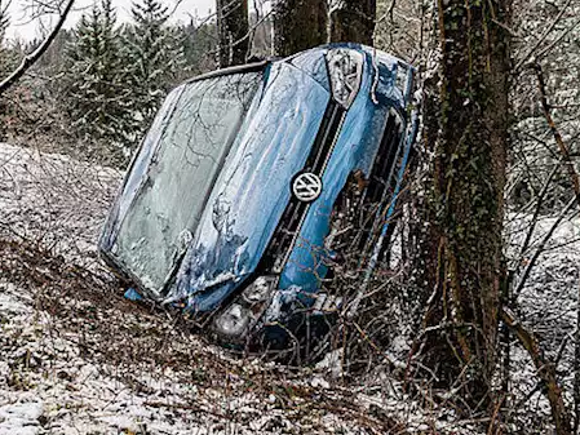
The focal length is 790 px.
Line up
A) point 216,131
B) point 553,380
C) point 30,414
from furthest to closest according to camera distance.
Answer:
point 216,131
point 553,380
point 30,414

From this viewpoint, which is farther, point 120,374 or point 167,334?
point 167,334

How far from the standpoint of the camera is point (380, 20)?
687cm

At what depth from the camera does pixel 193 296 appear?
17.7ft

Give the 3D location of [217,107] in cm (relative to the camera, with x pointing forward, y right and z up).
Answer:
(627, -59, 89)

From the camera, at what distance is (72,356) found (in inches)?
184

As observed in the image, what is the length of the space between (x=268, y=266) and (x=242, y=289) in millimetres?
242

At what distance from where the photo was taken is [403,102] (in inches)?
199

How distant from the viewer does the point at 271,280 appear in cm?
495

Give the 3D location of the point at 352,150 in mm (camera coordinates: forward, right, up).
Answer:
(4942, 384, 428)

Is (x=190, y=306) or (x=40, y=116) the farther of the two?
(x=40, y=116)

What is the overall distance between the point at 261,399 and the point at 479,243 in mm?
1568

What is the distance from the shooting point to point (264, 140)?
5.27m

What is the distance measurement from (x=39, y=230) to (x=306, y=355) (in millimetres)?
4197

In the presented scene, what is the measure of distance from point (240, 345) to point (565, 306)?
3.84 meters

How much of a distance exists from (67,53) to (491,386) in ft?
78.7

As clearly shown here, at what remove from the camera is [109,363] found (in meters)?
4.67

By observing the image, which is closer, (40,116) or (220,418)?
(220,418)

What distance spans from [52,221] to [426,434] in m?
5.90

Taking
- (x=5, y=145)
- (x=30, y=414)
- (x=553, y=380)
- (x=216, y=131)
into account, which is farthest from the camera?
(x=5, y=145)

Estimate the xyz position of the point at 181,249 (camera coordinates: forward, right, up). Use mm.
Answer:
(5670, -790, -226)

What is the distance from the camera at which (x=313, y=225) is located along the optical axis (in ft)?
16.0

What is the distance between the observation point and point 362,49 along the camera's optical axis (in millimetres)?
5127
